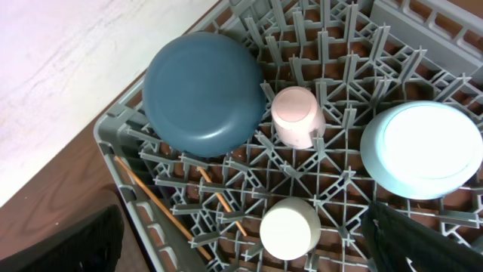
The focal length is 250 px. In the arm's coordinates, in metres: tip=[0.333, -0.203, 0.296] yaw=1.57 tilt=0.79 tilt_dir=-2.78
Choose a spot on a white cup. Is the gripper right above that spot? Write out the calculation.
White cup: pixel (290, 222)
Going straight down, the gripper lands at: (299, 215)
Error right in the picture ~ -0.009 m
Error up in the picture ~ -0.008 m
Picture right, in the arm's axes = (cos(yaw), sin(yaw)) = (cos(1.57), sin(1.57)) = (0.001, 1.000)
Picture up, in the arm's axes = (-sin(yaw), cos(yaw)) = (-1.000, 0.001)
Move = error right * picture right + error up * picture up = -0.009 * (0.001, 1.000) + (-0.008) * (-1.000, 0.001) = (0.008, -0.009) m
Goal = tip + move = (0.333, -0.203) + (0.008, -0.009) = (0.341, -0.212) m
Distance to move = sqrt(0.008**2 + (-0.009)**2) = 0.012 m
Lined up (within 0.02 m)? 0.012 < 0.02, so yes
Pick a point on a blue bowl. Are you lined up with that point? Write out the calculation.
Blue bowl: pixel (204, 97)
Going straight down, the gripper lands at: (299, 215)
Error right in the picture ~ -0.122 m
Error up in the picture ~ 0.160 m
Picture right, in the arm's axes = (cos(yaw), sin(yaw)) = (cos(1.57), sin(1.57)) = (0.001, 1.000)
Picture up, in the arm's axes = (-sin(yaw), cos(yaw)) = (-1.000, 0.001)
Move = error right * picture right + error up * picture up = -0.122 * (0.001, 1.000) + 0.160 * (-1.000, 0.001) = (-0.160, -0.122) m
Goal = tip + move = (0.333, -0.203) + (-0.160, -0.122) = (0.173, -0.325) m
Distance to move = sqrt((-0.160)**2 + (-0.122)**2) = 0.201 m
Lined up (within 0.02 m)? 0.201 >= 0.02, so no
